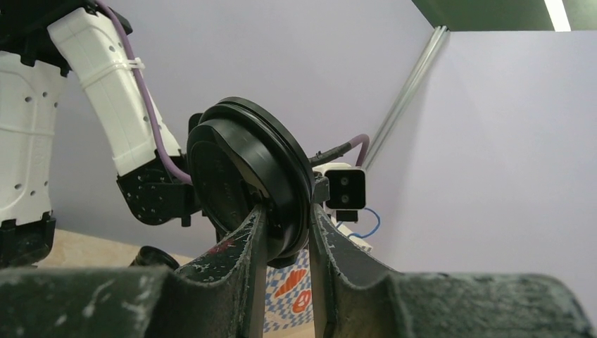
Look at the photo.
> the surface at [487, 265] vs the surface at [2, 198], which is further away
Checking the surface at [487, 265] against the surface at [2, 198], the farther from the camera turns out to be the surface at [487, 265].
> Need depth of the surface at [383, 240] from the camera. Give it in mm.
From the viewpoint of this photo, the surface at [383, 240] is 872 millimetres away.
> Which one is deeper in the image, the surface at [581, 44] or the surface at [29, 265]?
Seen from the camera, of the surface at [29, 265] and the surface at [581, 44] the further one is the surface at [581, 44].
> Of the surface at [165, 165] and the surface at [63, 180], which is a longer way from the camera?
Of the pair the surface at [165, 165] and the surface at [63, 180], the one farther out is the surface at [63, 180].
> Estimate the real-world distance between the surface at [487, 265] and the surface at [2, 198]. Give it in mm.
As the crow flies, the surface at [487, 265] to the surface at [2, 198] is 826 millimetres.
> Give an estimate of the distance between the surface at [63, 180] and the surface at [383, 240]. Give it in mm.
The straight-line distance between the surface at [63, 180] and the surface at [383, 240] is 803 millimetres.
